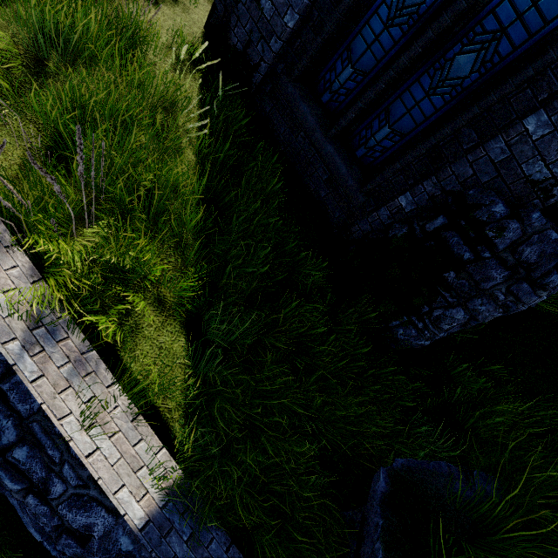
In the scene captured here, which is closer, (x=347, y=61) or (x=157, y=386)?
(x=157, y=386)

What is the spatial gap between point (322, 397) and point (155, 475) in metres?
2.04

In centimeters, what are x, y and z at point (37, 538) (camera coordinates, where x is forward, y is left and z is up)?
(395, 341, -367)

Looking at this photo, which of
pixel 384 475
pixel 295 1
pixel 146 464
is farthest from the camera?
pixel 295 1

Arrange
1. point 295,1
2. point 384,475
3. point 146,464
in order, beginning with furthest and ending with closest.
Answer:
point 295,1, point 384,475, point 146,464

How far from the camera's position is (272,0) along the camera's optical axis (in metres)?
3.91

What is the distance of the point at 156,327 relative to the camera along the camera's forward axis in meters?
3.01

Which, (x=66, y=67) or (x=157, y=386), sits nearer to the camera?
(x=157, y=386)

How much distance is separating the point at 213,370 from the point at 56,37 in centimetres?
421

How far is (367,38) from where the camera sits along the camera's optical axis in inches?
147

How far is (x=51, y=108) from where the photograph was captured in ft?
9.24

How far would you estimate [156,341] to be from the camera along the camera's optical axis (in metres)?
2.96

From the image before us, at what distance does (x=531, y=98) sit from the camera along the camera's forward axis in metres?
3.01

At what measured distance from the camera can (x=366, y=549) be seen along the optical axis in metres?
2.41

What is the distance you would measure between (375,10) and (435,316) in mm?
4153

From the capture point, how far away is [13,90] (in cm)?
297

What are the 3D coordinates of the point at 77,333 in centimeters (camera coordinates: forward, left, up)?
(245, 177, -48)

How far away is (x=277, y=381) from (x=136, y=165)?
2.95 m

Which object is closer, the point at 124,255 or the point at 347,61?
the point at 124,255

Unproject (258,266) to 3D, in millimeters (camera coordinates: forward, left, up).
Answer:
(3547, 260, 161)

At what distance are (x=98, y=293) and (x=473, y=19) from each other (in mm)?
4952

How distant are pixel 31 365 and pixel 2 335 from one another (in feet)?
1.07

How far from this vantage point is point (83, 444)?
2.28 meters
